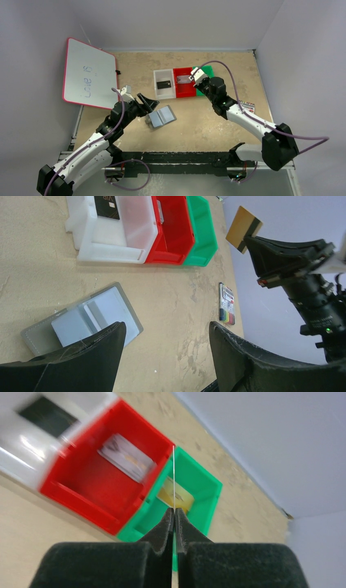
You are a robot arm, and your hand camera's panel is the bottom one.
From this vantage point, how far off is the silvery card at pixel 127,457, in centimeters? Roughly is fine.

34cm

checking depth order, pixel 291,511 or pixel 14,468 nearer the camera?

pixel 14,468

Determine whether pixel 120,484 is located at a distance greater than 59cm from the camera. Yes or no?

no

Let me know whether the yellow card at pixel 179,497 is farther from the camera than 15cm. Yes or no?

yes

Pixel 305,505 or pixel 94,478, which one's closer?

pixel 94,478

